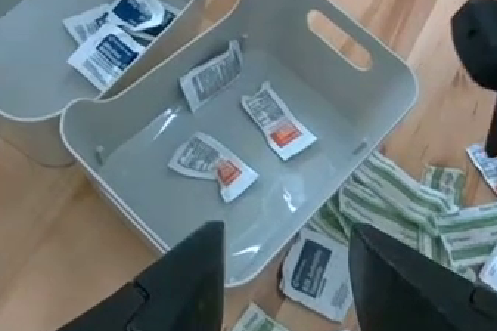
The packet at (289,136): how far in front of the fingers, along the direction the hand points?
Roughly 25.0 centimeters ahead of the tips.
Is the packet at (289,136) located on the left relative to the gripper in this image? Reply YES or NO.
NO.
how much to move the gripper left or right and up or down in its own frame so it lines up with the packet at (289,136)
Go 2.3 centimeters to the right and 4.6 centimeters down.
